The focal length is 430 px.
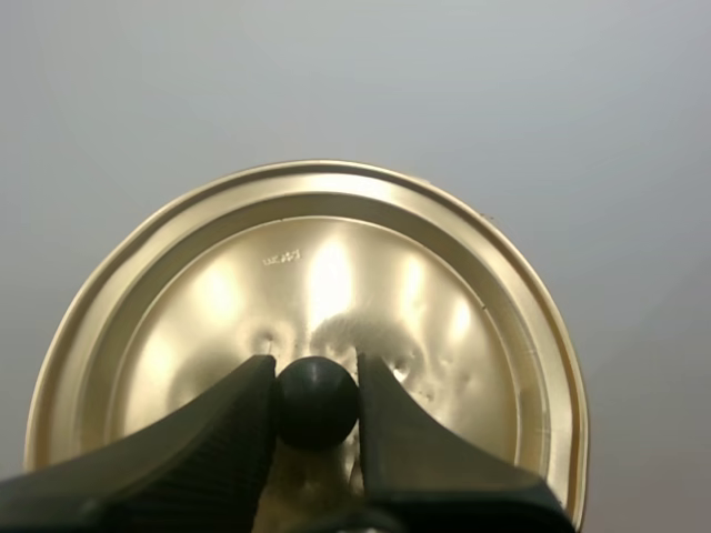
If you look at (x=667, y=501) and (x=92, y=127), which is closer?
(x=92, y=127)

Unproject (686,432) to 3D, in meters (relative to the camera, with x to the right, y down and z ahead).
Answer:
(0.355, 0.184, 0.470)

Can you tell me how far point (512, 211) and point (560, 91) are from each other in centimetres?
11.0

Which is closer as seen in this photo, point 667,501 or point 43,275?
point 43,275

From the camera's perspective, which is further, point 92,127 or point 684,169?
point 684,169

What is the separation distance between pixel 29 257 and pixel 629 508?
25.33 inches

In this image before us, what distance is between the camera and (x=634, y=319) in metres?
0.426

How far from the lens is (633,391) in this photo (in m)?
0.446

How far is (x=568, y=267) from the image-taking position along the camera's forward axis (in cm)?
40.1

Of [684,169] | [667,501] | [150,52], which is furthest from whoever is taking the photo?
[667,501]

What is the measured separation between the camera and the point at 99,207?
0.338 metres

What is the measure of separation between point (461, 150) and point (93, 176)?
29.8cm

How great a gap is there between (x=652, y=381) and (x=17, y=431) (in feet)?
1.957

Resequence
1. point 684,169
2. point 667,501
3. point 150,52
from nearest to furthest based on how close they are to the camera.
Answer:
1. point 150,52
2. point 684,169
3. point 667,501

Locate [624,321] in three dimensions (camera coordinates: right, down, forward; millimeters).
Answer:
(259, 56, 425)

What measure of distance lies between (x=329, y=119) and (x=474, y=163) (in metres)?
0.128

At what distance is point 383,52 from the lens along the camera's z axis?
0.350 meters

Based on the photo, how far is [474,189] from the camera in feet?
1.219

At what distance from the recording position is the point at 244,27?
0.336 metres

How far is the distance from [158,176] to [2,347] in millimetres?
187

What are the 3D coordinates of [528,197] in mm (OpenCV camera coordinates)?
(146, -60, 381)

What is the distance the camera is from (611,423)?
1.477ft

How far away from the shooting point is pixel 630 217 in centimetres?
40.1
